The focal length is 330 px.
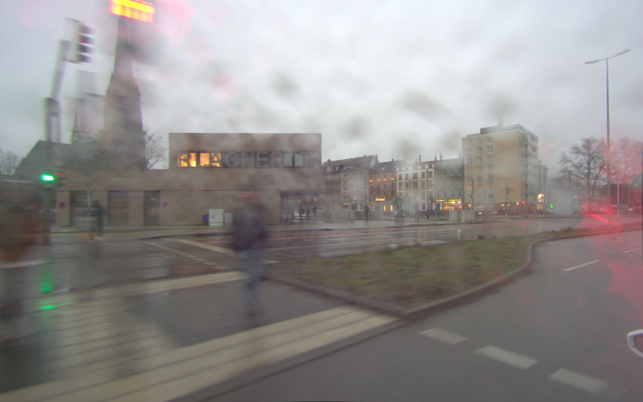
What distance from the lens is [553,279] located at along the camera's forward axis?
6756 millimetres

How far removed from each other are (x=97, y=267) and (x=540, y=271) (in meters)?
15.5

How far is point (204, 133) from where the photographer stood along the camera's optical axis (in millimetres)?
27901

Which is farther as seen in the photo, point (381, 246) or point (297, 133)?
point (297, 133)

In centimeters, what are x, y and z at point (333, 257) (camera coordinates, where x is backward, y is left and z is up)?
(-844, -25, -132)

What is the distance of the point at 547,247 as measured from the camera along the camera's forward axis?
12062mm

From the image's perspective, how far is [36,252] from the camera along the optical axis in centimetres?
372

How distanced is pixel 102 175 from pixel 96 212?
16.9 m

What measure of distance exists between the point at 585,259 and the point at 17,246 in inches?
481

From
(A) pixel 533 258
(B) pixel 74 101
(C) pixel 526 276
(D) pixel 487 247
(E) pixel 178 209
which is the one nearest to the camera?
(B) pixel 74 101

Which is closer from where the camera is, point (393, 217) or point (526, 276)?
point (526, 276)

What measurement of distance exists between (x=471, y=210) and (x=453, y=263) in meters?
30.6

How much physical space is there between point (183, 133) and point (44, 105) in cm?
1308

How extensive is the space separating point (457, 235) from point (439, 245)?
3.73 feet

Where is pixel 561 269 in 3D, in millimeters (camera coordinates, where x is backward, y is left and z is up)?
(-7724, -5562, -1481)

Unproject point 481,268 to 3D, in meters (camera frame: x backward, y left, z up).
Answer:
(-7.48, -3.57, -1.42)

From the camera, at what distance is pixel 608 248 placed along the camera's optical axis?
11.6 metres

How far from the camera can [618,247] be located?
1186 cm

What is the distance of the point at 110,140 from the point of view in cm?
539

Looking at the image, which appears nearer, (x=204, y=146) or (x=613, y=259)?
(x=613, y=259)

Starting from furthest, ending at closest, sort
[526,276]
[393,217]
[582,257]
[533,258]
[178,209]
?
1. [393,217]
2. [178,209]
3. [582,257]
4. [533,258]
5. [526,276]

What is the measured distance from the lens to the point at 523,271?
7434 millimetres

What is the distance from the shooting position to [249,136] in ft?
91.7
